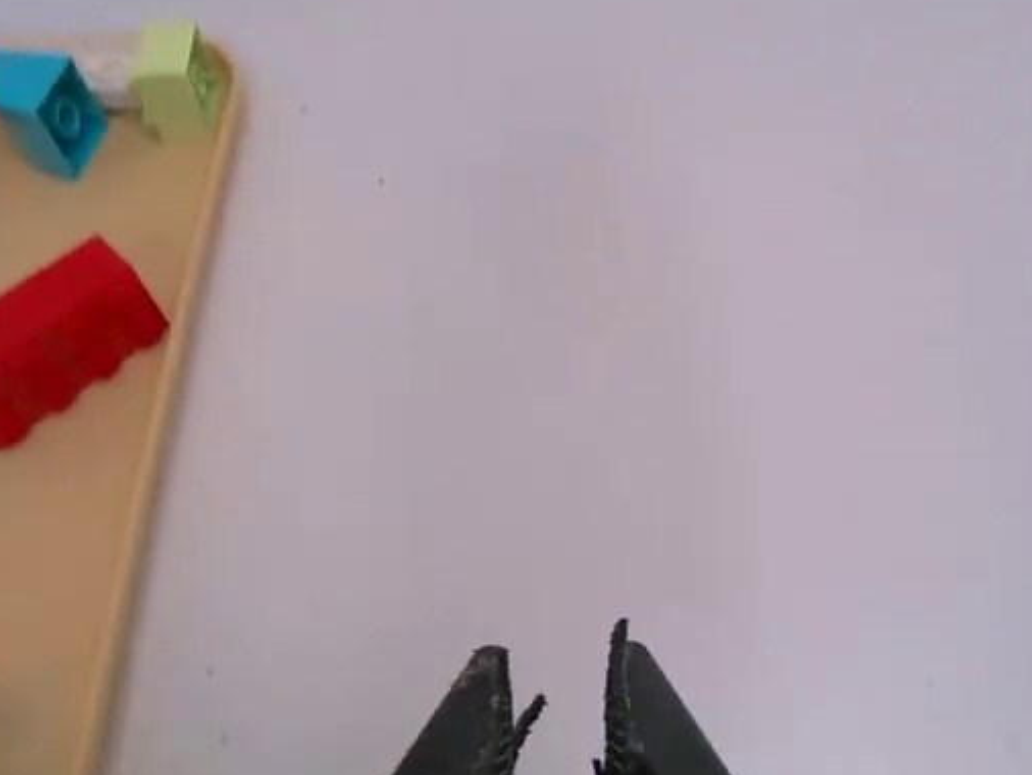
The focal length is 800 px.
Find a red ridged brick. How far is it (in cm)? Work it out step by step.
Location: (33, 343)
Edges: (0, 293), (73, 402)
Apparent size = sqrt((73 - 0)^2 + (402 - 293)^2) = 131 px
Real size ≈ 3.7 cm
Distance = focal length * real size / apparent size = 800 * 3.7 / 131 = 22.6 cm
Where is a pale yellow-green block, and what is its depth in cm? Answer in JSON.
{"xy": [180, 78], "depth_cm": 28.9}
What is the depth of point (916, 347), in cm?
26.4
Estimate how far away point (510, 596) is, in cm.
22.0
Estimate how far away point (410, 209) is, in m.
0.292
